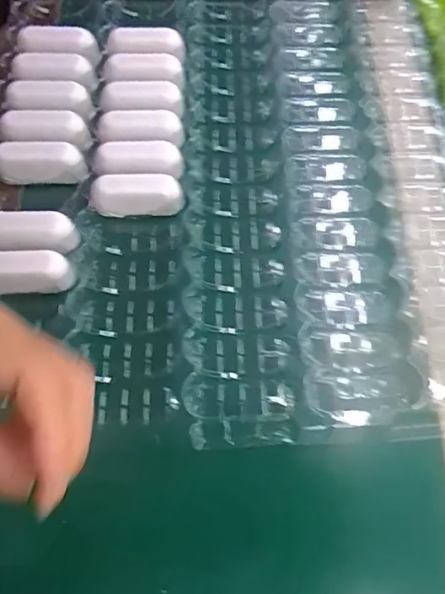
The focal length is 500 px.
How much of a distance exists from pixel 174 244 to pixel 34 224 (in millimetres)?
98

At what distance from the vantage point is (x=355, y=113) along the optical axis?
429 millimetres

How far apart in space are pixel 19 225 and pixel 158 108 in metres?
0.14

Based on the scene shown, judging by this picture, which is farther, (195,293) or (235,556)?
(195,293)

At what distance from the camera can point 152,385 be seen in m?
0.34

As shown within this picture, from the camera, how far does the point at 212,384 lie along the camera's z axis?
33.5cm

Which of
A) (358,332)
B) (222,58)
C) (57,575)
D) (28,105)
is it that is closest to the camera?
(57,575)

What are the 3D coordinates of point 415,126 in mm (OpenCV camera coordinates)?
(169, -149, 422)

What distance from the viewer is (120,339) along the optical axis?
34.8 centimetres

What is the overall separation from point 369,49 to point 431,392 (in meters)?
0.32

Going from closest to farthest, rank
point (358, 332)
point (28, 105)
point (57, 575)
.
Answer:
point (57, 575) < point (358, 332) < point (28, 105)

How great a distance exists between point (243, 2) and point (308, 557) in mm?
480

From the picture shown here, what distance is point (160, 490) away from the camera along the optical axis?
32.4 cm

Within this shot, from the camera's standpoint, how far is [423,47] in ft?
1.49

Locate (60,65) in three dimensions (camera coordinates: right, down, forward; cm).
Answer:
(-13.2, -19.2, 42.0)

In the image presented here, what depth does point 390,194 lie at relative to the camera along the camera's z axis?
0.39 meters

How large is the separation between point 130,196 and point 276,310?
13.5 centimetres

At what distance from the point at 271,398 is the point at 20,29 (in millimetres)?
374

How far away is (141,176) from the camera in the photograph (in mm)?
373

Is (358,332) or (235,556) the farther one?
(358,332)

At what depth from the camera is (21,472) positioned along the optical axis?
7.94 inches

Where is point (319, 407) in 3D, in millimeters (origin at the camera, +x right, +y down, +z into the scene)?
(64, 71, 327)
